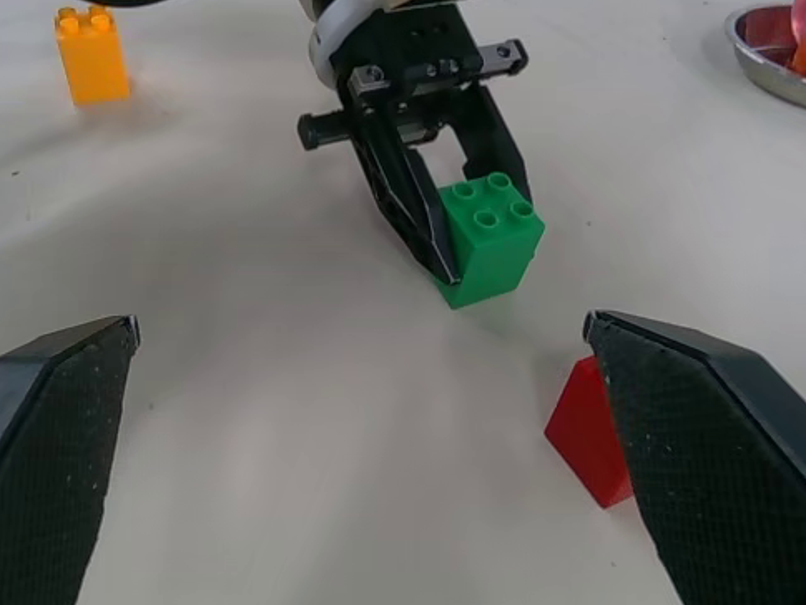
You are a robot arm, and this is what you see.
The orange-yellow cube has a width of 3.1 cm.
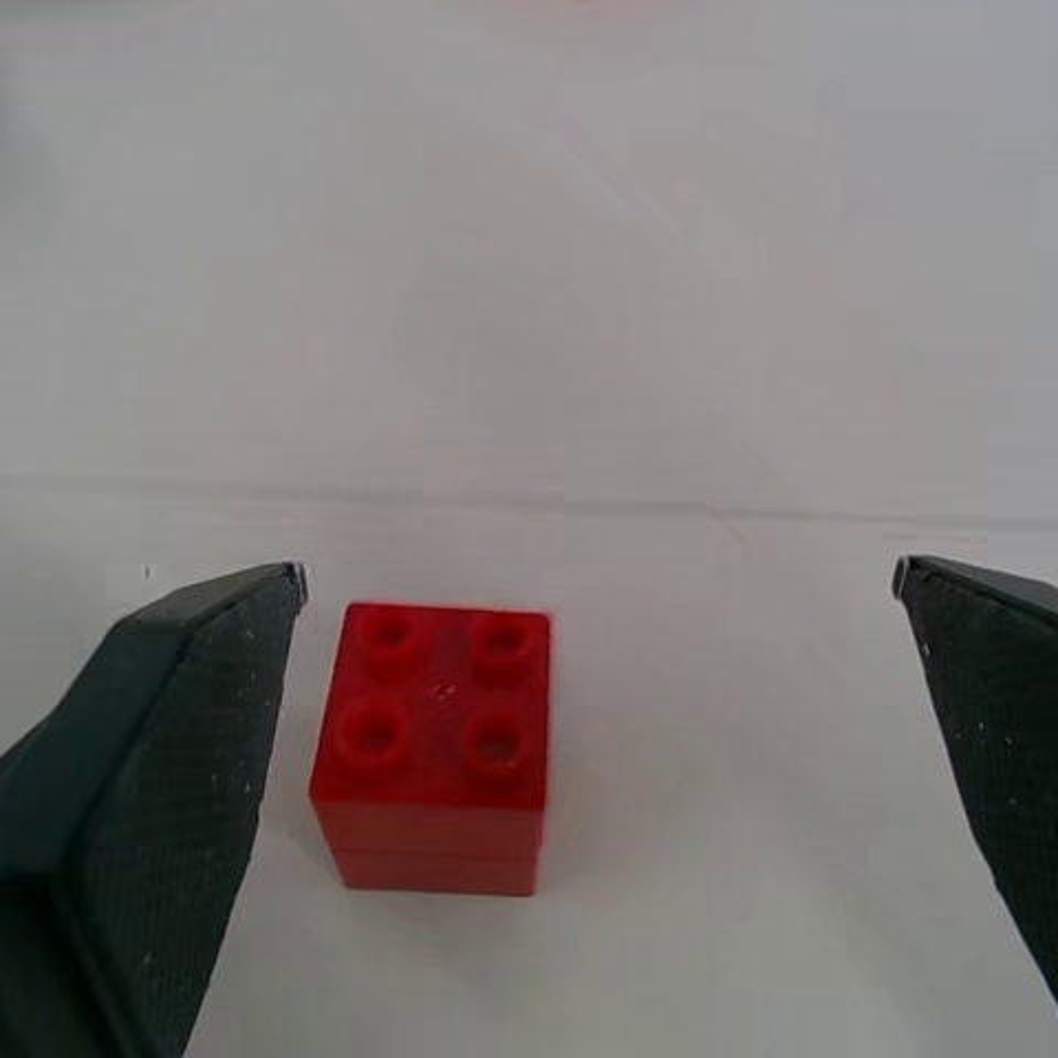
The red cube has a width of 3.2 cm.
